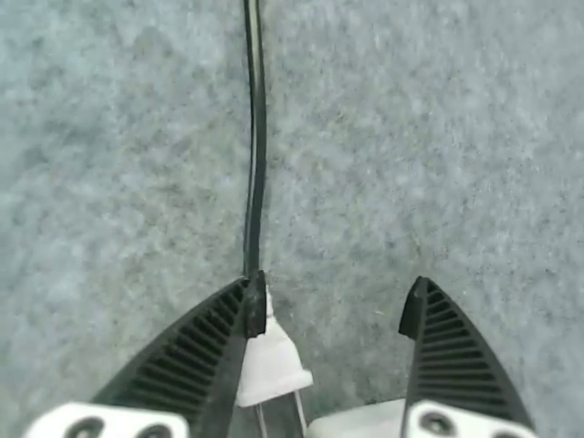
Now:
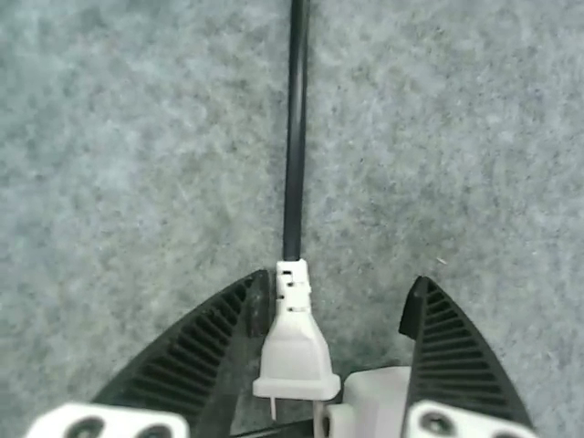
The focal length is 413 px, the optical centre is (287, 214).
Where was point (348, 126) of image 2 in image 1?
[273, 207]
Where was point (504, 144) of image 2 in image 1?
[415, 199]
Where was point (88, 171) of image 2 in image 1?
[43, 286]
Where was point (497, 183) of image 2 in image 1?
[417, 234]
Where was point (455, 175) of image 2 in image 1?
[377, 233]
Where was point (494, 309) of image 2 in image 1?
hidden
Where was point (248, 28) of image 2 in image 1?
[173, 142]
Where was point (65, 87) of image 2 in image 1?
[16, 217]
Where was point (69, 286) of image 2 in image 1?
[35, 395]
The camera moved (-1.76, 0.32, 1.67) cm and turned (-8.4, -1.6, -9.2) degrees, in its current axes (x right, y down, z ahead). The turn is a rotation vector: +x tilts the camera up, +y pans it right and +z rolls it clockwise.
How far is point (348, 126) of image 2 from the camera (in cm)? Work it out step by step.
Match in image 1: (273, 207)
Lens distortion: small
Corrected for the turn = (273, 207) rotated by (8.4, 1.6, 9.2) degrees = (291, 145)
Parallax in x = 291 - 348 = -57 px
Pixels from centre = 291 - 287 = 4 px
Depth = (focal length · move right - pixels from centre · move ahead) / parallax = (413 · (-1.76) - 4 · 1.67) / (-57) = (-726.88 - 6.68) / (-57) = -733.56 / (-57) = 12.9 cm
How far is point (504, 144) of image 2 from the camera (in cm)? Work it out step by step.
Match in image 1: (415, 199)
Lens distortion: small
Corrected for the turn = (415, 199) rotated by (8.4, 1.6, 9.2) degrees = (435, 160)
Parallax in x = 435 - 504 = -69 px
Pixels from centre = 435 - 287 = 148 px
Depth = (focal length · move right - pixels from centre · move ahead) / parallax = (413 · (-1.76) - 148 · 1.67) / (-69) = (-726.88 - 247.16) / (-69) = -974.04 / (-69) = 14.1 cm
